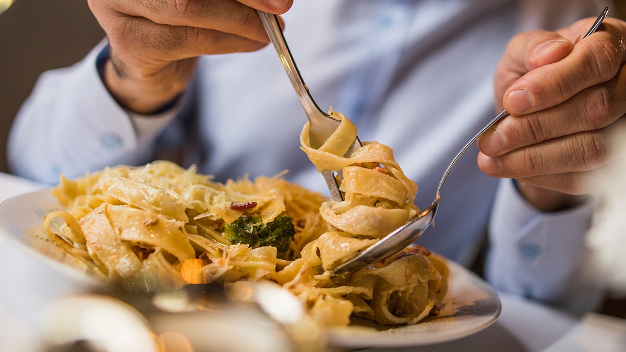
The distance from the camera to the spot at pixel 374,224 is 11.0 in.
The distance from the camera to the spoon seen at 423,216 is 10.9 in.
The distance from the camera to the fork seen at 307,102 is 12.7 in.
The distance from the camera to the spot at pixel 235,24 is 13.2 in.
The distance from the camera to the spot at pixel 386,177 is 11.6 in.
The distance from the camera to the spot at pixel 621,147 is 12.6 in.
